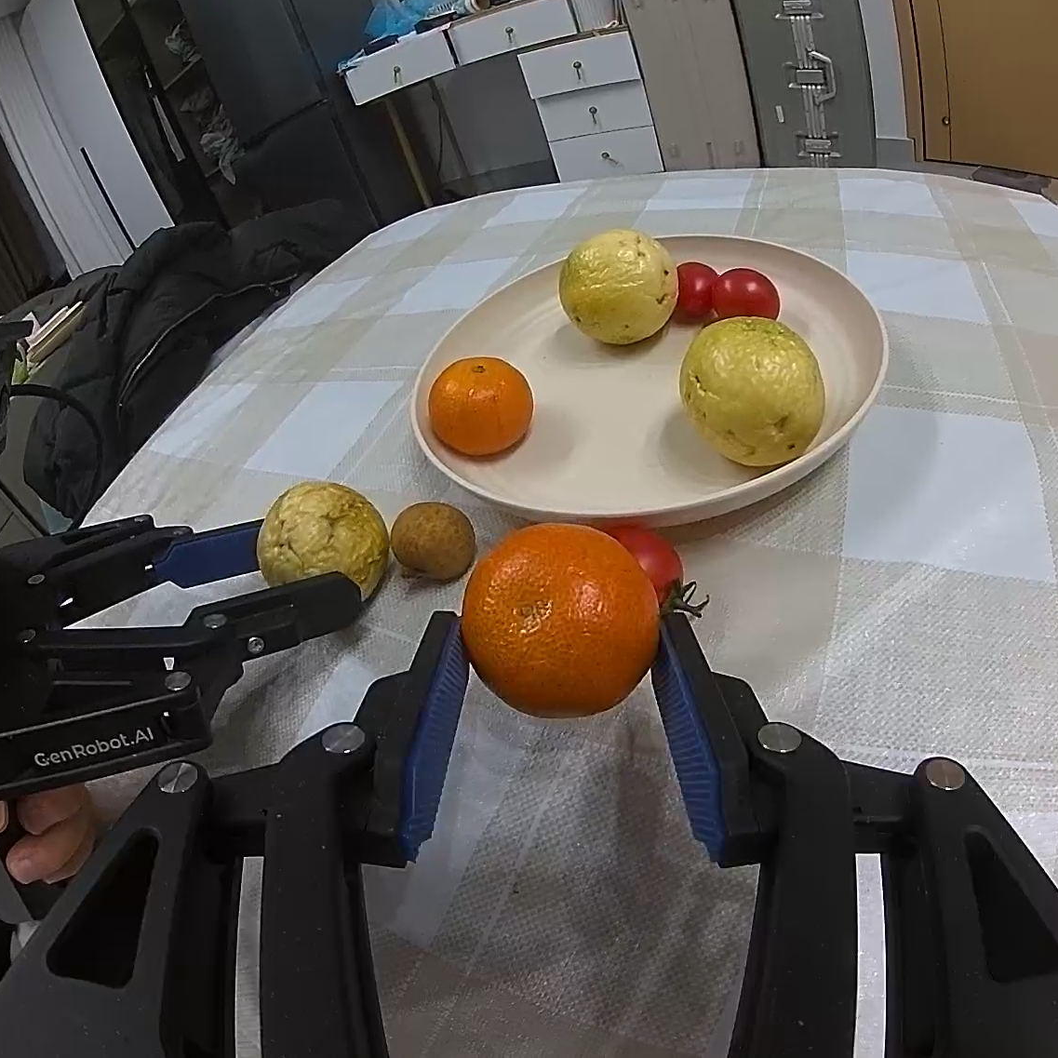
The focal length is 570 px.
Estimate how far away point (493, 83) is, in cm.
220.5
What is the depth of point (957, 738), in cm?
11.9
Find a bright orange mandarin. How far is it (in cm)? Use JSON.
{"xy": [562, 618], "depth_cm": 10.9}
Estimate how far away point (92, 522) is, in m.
0.332
